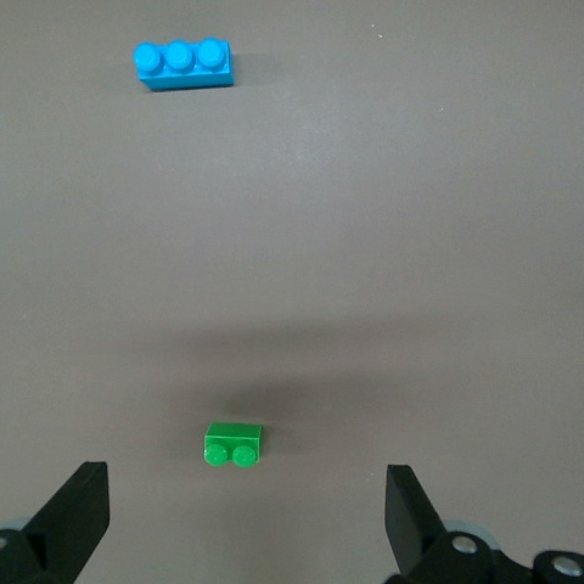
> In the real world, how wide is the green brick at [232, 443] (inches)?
2.5
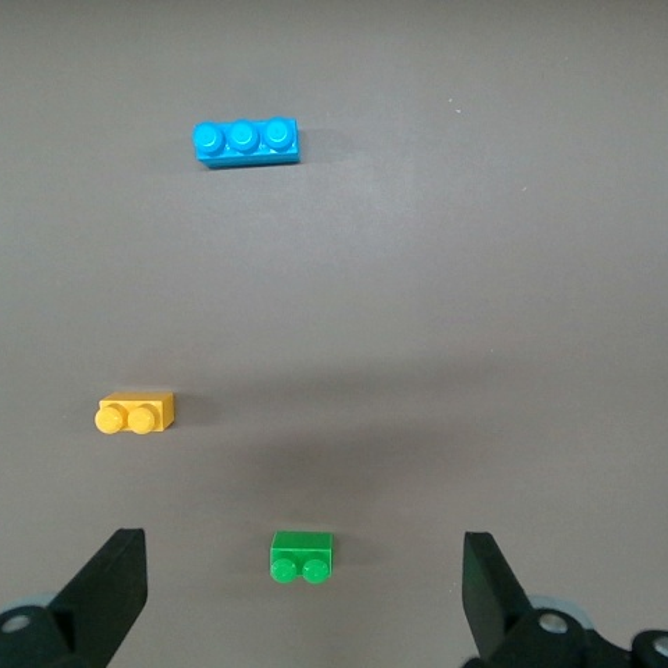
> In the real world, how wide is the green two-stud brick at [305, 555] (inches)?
2.5
